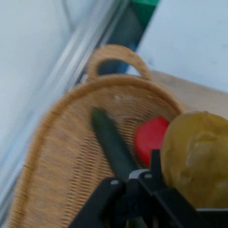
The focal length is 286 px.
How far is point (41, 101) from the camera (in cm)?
65.3
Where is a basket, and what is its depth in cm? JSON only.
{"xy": [55, 157], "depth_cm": 49.0}
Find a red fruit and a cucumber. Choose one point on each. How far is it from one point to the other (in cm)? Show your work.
Red fruit: at (152, 135), depth ≈ 41.1 cm
Cucumber: at (112, 143), depth ≈ 44.8 cm
Offset across the image ≈ 6.3 cm
Depth offset = 44.8 - 41.1 = 3.7 cm
Straight-line distance = √(offset across the image² + depth offset²) = √(6.3² + 3.7²) = 7.3 cm
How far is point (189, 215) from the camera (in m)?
0.097
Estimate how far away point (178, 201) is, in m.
0.106
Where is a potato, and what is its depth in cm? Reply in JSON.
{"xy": [207, 159], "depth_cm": 13.4}
